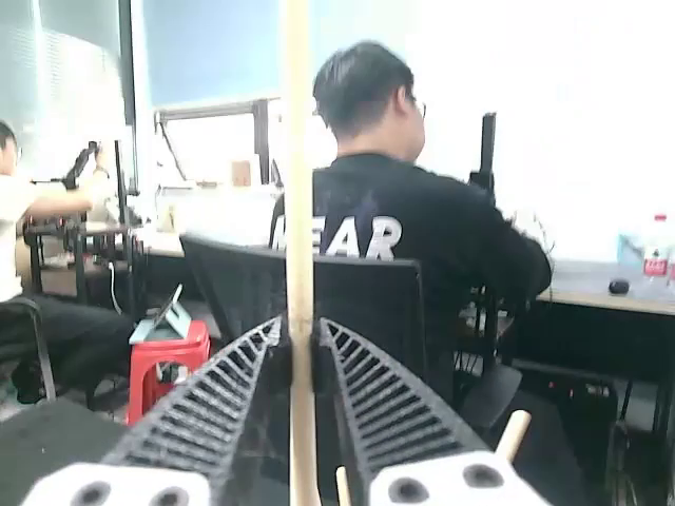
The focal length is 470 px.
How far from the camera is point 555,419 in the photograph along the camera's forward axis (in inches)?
39.40

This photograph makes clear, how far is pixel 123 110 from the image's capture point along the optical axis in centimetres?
269.2

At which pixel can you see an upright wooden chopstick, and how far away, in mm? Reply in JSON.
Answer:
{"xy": [299, 190], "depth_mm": 125}

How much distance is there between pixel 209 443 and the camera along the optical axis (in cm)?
8.7

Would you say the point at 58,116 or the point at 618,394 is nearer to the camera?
the point at 618,394

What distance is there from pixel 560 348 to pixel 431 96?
1.108 metres

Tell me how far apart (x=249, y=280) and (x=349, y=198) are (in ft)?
0.689

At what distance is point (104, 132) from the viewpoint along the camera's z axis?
2.622 meters

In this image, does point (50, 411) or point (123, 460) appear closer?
point (123, 460)

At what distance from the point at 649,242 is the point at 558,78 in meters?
0.665

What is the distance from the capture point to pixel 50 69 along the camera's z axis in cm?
239.9

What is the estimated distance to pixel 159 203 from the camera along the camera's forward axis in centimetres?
234.8

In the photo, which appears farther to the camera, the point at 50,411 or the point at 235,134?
the point at 235,134

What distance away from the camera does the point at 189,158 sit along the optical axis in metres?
2.620

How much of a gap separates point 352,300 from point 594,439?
1.073 meters

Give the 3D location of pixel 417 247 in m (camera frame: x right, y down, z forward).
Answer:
(0.106, -0.010, 0.741)

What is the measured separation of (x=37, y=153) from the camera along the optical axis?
2.380 m

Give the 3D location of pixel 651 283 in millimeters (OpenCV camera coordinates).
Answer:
(862, 84, 1362)
